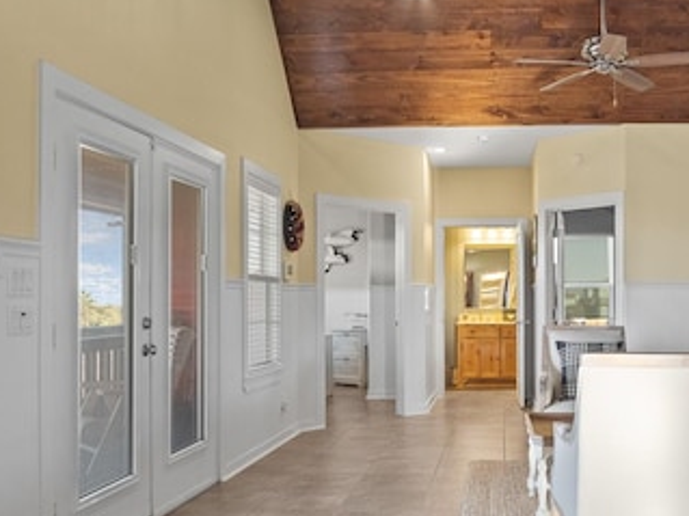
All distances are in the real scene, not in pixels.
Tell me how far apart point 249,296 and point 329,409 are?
2641 millimetres

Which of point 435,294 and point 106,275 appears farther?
point 435,294

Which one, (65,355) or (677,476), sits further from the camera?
(65,355)

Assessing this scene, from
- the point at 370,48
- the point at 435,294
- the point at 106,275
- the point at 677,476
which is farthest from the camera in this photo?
the point at 435,294

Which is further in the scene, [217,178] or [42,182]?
[217,178]

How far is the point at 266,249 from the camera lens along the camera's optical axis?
5.41m

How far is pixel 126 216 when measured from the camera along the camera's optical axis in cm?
363

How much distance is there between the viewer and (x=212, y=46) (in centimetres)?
463

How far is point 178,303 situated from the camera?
414cm

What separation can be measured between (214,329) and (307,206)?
84.8 inches

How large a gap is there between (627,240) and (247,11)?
11.9 feet

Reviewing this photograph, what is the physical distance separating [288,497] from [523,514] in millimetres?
1431

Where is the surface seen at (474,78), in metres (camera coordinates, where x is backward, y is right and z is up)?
(-5.73, 1.13, 1.53)

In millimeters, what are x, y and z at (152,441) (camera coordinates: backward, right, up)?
(-3775, -995, -992)

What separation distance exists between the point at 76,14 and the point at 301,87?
9.83 feet

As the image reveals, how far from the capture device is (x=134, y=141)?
3.69 m

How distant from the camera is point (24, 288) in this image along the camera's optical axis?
9.34ft

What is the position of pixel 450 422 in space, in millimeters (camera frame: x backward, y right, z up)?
(-6207, 1017, -1566)

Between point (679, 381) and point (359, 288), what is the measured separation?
676cm

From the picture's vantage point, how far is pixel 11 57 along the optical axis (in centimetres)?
286

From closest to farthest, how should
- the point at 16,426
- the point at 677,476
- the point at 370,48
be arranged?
the point at 677,476, the point at 16,426, the point at 370,48

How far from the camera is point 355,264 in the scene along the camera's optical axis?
8971 millimetres

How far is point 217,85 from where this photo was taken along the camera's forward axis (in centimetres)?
467
